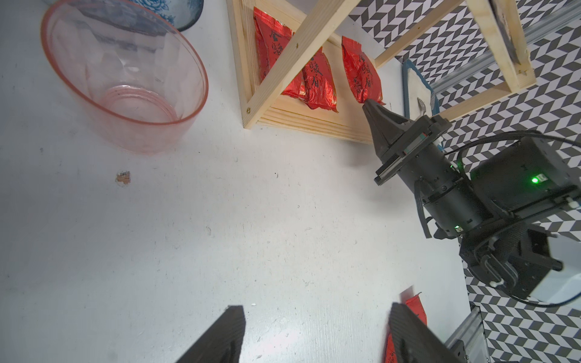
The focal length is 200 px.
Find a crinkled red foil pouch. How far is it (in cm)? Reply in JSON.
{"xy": [321, 93], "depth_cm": 28.2}
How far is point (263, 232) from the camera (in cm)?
24.0
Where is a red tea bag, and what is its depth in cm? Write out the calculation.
Position in the image: (364, 80)
Edge pixels: (346, 75), (374, 67)
Apparent size = √((374 - 346)² + (75 - 67)²) = 29 px
True size ≈ 4.7 cm
Depth = focal length × true size / apparent size = 200 × 4.7 / 29 = 32.4 cm
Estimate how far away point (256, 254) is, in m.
0.23
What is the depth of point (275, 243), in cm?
24.8
